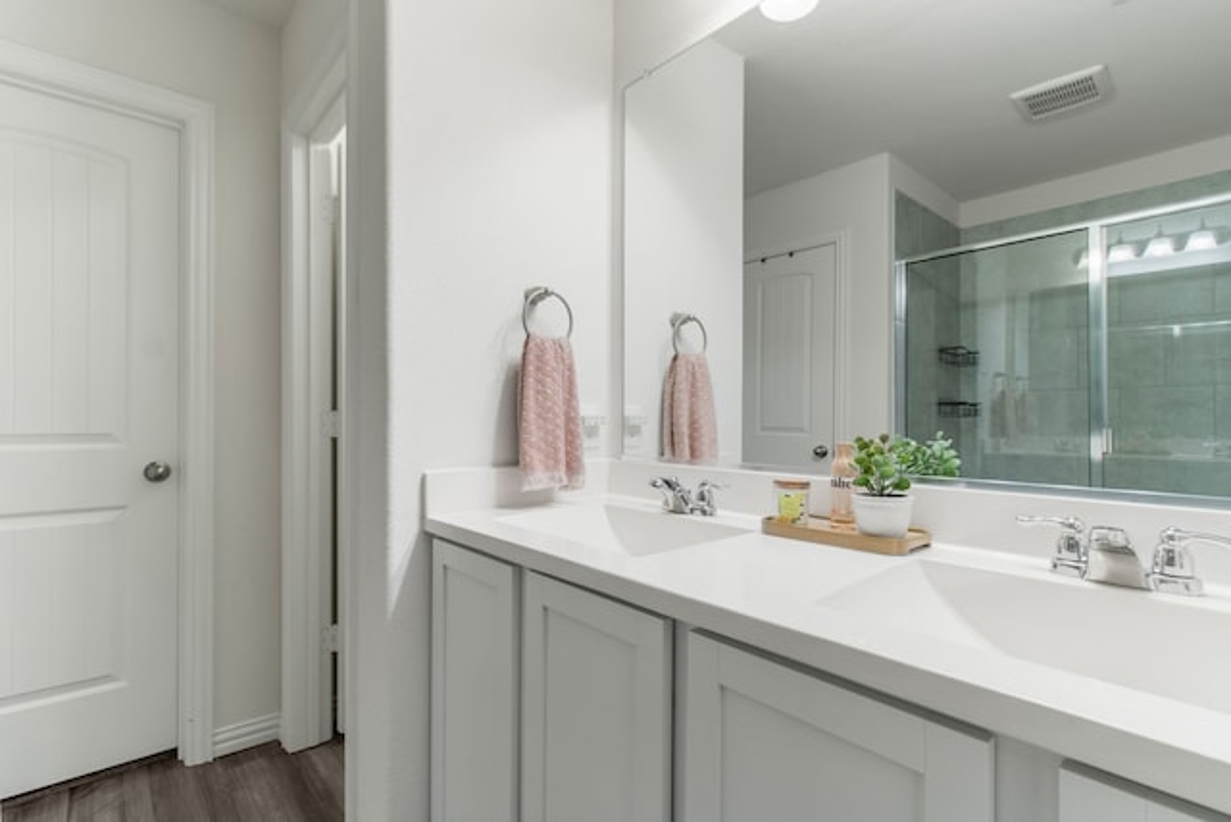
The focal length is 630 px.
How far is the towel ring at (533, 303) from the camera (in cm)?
146.2
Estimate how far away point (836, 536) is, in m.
1.061
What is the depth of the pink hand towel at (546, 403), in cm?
141.7
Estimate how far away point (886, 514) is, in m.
1.015
